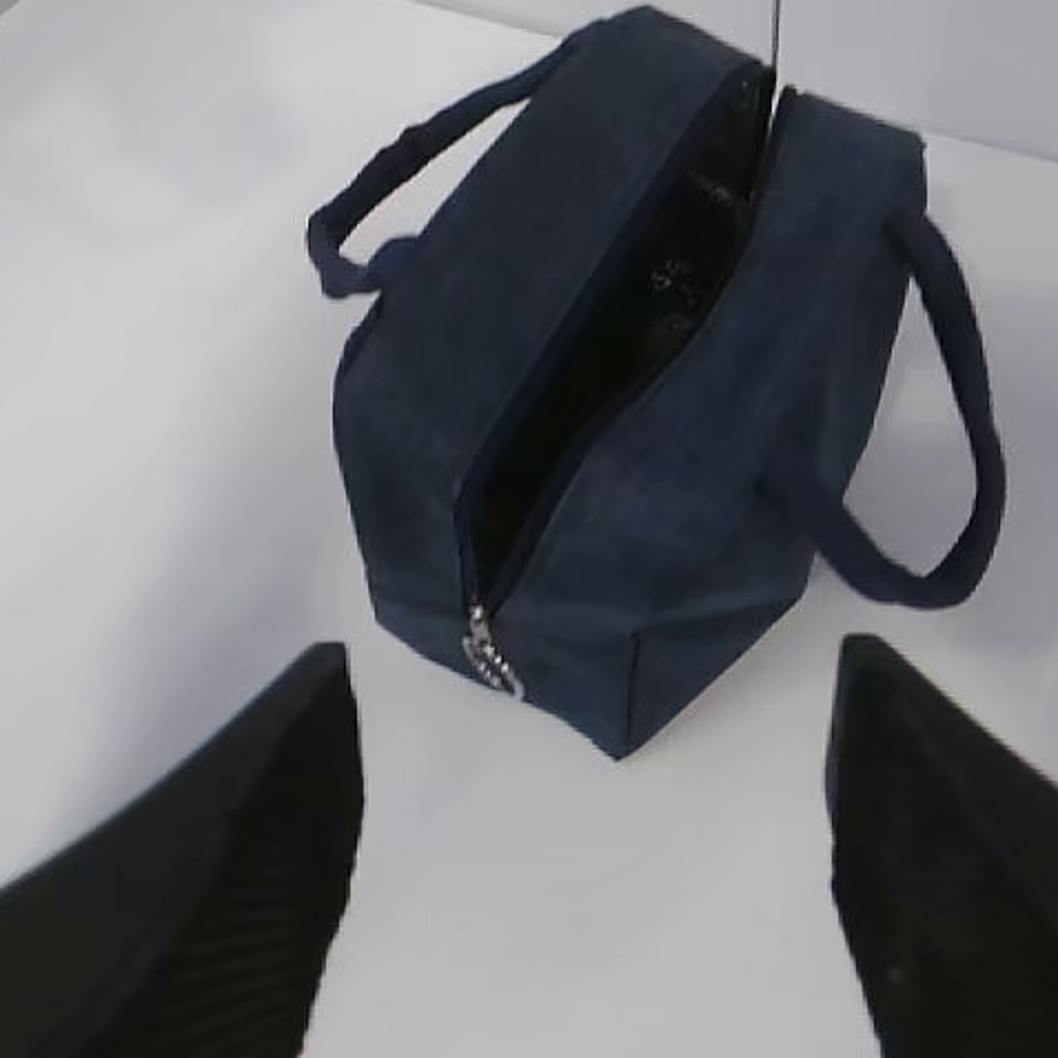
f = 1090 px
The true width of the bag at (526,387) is 0.219 m.
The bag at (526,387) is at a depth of 0.328 m.
